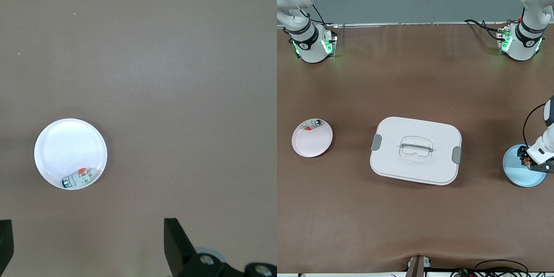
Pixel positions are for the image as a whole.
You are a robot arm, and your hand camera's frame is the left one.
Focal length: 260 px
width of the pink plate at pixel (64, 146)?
Approx. 7.2in
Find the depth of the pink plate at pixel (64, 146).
Approx. 25.8in
